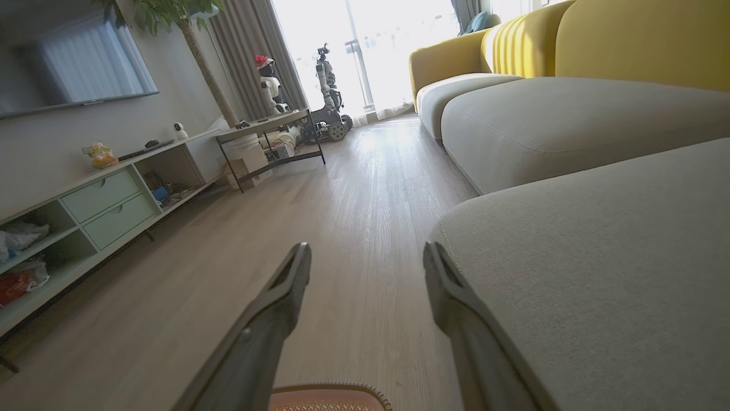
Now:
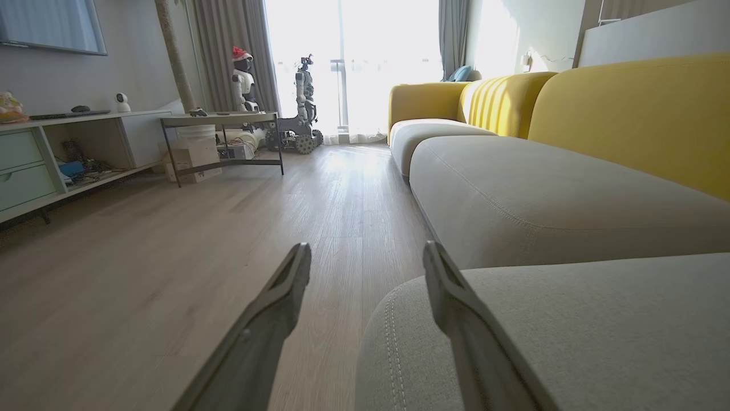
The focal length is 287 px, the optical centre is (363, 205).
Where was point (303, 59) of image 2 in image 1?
[320, 50]
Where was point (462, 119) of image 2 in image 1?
[486, 69]
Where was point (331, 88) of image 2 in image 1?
[351, 70]
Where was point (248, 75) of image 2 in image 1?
[274, 79]
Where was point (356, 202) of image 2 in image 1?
[397, 173]
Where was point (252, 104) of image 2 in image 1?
[283, 105]
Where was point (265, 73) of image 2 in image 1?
[288, 73]
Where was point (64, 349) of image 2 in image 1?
[205, 319]
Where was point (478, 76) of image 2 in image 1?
[496, 20]
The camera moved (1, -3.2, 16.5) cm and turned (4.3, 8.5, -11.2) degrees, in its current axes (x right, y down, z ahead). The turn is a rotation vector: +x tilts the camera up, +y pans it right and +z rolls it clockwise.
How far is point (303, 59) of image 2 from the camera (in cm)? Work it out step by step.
In image 1: (320, 50)
Lens distortion: small
Corrected for the turn = (320, 50) rotated by (-4.3, -8.5, 11.2) degrees = (307, 64)
Disparity in y = 64 - 59 = 5 px, too small to triangulate
Depth ≈ 313.9 cm
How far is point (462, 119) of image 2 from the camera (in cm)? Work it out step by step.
In image 1: (486, 69)
Lens distortion: small
Corrected for the turn = (486, 69) rotated by (-4.3, -8.5, 11.2) degrees = (456, 121)
Disparity in x = 456 - 462 = -6 px, too small to triangulate
Depth ≈ 258.8 cm
